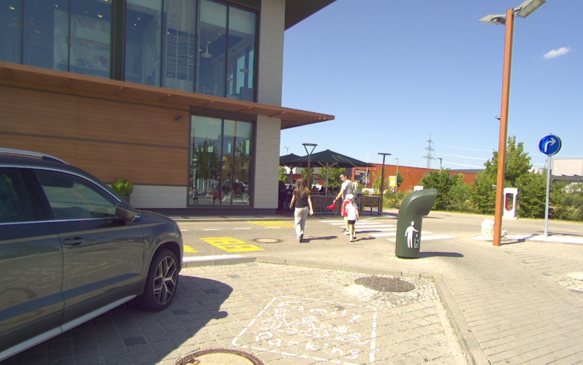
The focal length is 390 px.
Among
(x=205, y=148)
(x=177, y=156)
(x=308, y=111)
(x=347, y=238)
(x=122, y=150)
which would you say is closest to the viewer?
(x=347, y=238)

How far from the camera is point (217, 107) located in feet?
49.1

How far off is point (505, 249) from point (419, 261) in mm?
3406

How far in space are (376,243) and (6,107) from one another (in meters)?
11.1

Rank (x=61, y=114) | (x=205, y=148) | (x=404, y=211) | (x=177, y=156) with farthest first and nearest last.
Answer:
(x=205, y=148), (x=177, y=156), (x=61, y=114), (x=404, y=211)

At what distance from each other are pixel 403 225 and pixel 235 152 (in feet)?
71.5

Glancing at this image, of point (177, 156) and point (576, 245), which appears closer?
point (576, 245)

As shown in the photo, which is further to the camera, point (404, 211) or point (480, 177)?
point (480, 177)

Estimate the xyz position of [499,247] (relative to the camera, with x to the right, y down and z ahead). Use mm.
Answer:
(5029, 1522, 9527)

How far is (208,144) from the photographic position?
3498 cm

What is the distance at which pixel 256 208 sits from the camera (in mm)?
16060

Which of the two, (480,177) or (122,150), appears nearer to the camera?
(122,150)

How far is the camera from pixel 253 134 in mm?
15835

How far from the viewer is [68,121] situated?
12.3m

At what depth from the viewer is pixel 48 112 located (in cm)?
1200

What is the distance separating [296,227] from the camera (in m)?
9.77

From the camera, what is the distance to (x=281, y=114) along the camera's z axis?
16208mm

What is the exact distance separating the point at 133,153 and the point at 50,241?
1127 centimetres

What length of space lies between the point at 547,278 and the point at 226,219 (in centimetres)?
957

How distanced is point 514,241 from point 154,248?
9.91m

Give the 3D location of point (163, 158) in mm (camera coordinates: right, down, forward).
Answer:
(-4539, -818, 13909)

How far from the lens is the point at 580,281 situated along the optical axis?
20.8ft

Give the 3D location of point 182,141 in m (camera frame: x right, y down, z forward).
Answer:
(-3.96, -1.43, 14.27)
